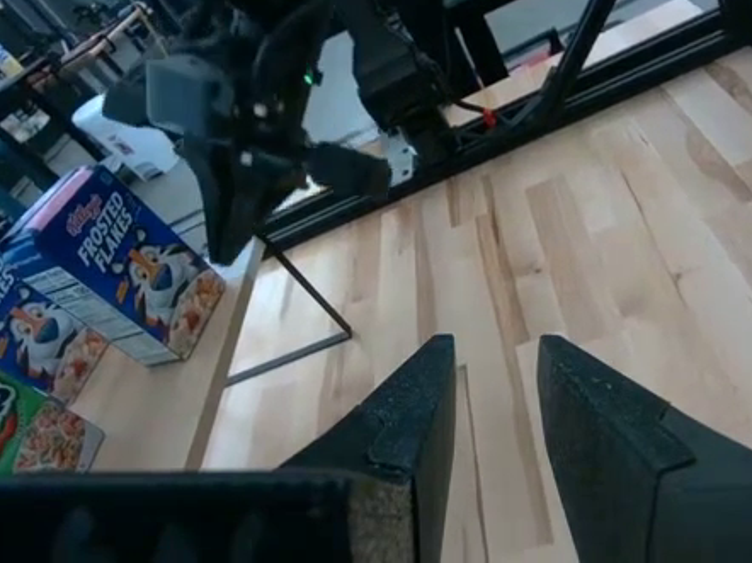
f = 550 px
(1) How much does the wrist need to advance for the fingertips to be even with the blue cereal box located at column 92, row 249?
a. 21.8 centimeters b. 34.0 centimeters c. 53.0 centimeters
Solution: a
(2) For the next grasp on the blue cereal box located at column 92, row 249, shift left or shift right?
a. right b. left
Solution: b
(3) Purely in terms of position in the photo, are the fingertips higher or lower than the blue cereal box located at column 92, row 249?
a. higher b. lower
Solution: b
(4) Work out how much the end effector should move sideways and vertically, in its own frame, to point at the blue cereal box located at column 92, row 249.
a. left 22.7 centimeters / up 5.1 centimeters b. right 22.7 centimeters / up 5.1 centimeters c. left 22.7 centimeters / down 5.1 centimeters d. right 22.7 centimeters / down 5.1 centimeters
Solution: c
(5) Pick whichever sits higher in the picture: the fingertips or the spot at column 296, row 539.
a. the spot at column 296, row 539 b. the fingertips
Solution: b
